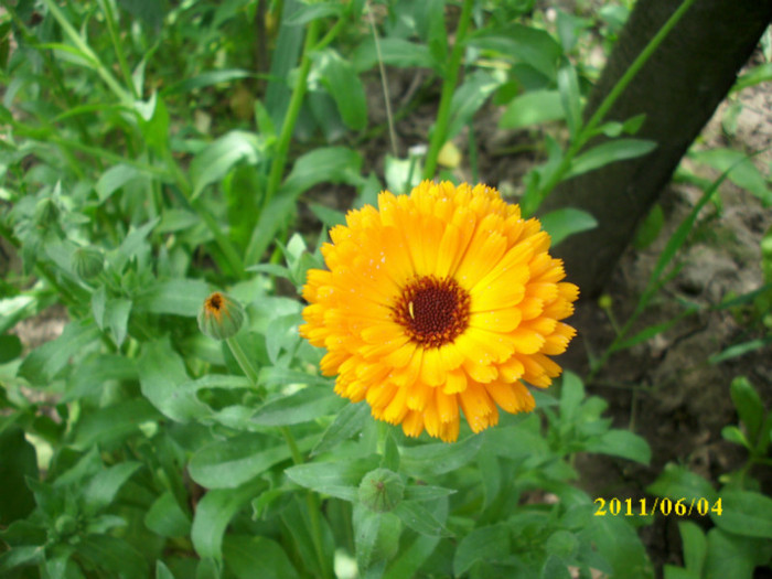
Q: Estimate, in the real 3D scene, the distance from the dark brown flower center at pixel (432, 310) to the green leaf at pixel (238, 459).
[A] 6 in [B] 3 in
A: B
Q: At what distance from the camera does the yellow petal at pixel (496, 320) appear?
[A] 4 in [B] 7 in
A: B
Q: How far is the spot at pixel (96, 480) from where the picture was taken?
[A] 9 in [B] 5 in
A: A
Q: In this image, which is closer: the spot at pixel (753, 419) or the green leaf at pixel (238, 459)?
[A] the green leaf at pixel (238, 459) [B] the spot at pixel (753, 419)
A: A
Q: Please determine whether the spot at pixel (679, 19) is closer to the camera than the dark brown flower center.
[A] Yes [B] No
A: B
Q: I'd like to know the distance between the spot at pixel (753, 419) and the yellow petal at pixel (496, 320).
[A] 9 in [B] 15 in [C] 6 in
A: C
